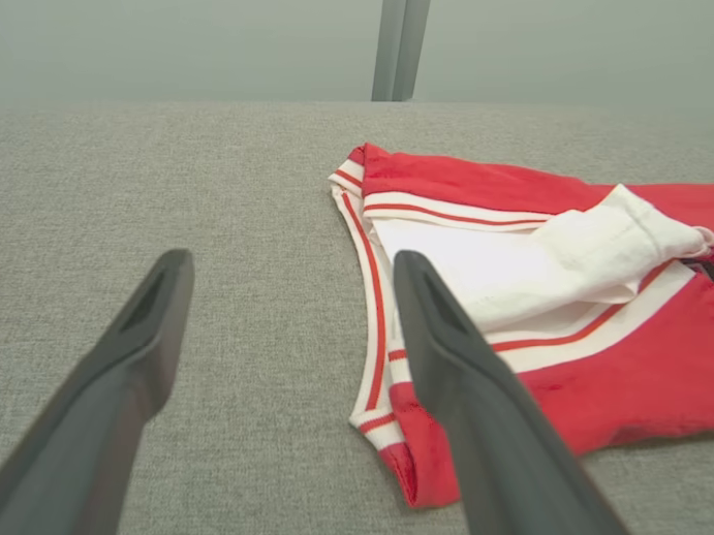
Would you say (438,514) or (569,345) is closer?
(438,514)

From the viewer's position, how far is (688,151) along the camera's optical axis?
41.4cm

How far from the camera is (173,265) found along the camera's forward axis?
9.4cm

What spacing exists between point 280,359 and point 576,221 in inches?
5.58

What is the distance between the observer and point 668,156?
1.323 ft

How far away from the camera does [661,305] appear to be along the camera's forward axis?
0.809 ft

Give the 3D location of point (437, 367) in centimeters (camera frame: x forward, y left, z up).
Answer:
(8.4, -1.3, -1.6)

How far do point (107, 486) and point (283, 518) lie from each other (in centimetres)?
12.4

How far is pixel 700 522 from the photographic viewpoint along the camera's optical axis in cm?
19.7

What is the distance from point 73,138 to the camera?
0.344 m

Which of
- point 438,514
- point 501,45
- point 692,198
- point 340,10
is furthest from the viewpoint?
point 501,45

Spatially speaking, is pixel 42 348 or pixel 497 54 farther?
pixel 497 54

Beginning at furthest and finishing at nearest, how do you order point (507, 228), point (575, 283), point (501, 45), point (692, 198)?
point (501, 45) → point (692, 198) → point (507, 228) → point (575, 283)

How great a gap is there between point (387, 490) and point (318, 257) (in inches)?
4.69

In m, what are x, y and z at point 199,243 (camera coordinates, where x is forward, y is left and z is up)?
(0.264, 0.084, 0.013)

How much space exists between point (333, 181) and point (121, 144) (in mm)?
166

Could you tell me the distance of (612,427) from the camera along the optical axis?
19.8cm

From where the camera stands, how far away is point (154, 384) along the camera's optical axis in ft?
0.256

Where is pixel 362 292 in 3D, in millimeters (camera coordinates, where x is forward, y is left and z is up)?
(249, -2, -12)

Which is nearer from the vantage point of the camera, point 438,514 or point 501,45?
point 438,514

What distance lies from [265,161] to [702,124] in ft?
1.276

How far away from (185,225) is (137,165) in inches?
3.18

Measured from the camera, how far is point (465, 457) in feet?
0.251
